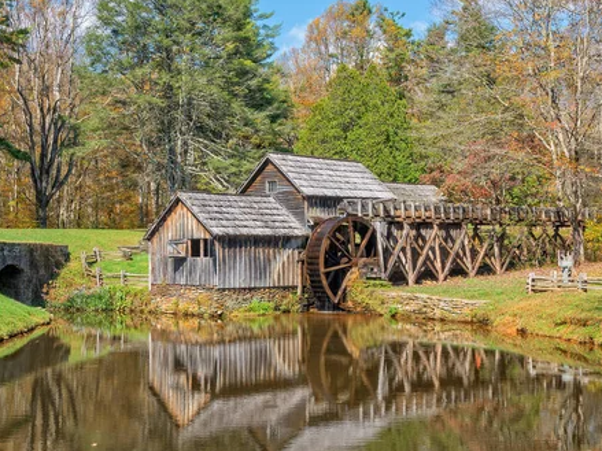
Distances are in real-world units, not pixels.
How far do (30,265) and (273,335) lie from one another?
14214 millimetres

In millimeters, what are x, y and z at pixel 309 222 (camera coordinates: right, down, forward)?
(343, -119, 30960)

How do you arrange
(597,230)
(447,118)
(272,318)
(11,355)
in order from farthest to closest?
(447,118)
(597,230)
(272,318)
(11,355)

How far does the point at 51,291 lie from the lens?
32244mm

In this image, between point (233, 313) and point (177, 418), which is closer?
point (177, 418)

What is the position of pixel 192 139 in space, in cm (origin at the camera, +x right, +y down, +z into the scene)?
(-656, -523, 4352)

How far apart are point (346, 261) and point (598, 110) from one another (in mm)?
14066

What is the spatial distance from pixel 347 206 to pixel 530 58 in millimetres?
9464

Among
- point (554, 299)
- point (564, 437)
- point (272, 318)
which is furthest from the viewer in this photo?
point (272, 318)

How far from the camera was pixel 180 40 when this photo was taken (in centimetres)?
4175

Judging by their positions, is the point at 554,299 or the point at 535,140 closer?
the point at 554,299

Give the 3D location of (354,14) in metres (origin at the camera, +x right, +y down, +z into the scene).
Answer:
(4.54, -17.98, 61.80)

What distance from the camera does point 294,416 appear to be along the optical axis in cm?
1312

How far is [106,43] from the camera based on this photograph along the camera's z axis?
41887 millimetres

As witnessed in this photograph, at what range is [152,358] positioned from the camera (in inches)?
752

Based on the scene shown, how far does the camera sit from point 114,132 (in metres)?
43.8

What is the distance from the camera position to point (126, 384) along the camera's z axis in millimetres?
15754

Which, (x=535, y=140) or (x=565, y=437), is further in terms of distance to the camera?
(x=535, y=140)

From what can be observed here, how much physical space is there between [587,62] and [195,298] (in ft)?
62.1

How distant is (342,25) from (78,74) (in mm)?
28000

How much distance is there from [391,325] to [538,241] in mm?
14563

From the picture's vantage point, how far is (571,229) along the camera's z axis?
117ft

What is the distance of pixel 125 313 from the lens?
30218 mm
